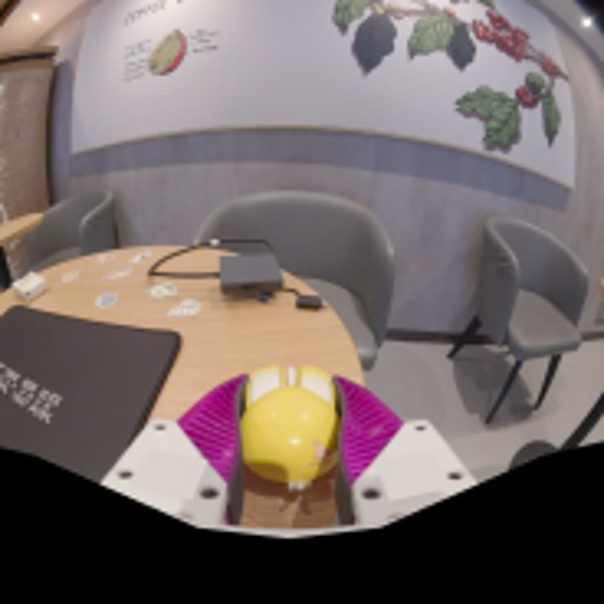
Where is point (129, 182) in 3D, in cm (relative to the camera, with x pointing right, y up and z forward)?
(-95.8, 65.0, 128.5)

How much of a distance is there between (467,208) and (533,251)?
45.4 cm

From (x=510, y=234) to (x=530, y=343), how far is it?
1.864 feet

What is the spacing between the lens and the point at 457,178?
109.7 cm

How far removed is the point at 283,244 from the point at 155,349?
884 mm

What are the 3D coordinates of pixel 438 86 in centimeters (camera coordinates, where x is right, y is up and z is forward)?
(59.9, 88.9, 84.9)

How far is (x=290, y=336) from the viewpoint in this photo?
10.95 inches

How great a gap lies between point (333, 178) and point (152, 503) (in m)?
1.299

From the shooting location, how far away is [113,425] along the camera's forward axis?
155 millimetres

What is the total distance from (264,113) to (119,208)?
1.020 meters

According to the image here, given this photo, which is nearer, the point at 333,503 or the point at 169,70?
the point at 333,503

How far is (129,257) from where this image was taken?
0.416 meters

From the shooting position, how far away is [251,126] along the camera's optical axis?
42.12 inches

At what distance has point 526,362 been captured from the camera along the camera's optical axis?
1358 millimetres

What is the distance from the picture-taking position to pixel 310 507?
13.4 centimetres

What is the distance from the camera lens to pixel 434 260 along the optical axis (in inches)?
52.86

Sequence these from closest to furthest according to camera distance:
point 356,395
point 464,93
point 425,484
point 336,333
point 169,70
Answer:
point 425,484 < point 356,395 < point 336,333 < point 464,93 < point 169,70

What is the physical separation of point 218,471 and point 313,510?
93 mm

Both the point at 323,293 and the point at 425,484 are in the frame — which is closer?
the point at 425,484

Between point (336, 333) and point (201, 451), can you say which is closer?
point (201, 451)

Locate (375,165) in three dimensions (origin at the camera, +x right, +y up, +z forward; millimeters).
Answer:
(331, 589, 1131)

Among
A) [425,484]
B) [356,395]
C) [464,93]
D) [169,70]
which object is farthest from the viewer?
[169,70]

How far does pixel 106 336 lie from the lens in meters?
0.236
